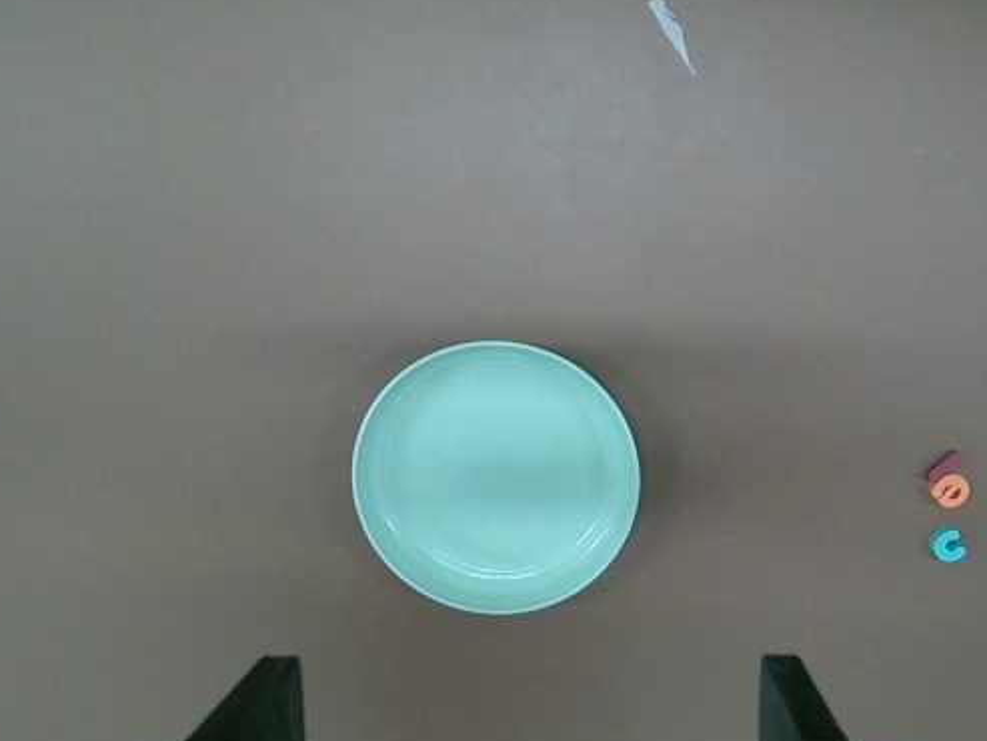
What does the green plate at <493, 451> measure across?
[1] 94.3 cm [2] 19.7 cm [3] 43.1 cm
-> [2] 19.7 cm
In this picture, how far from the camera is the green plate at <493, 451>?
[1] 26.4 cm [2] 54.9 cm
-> [2] 54.9 cm
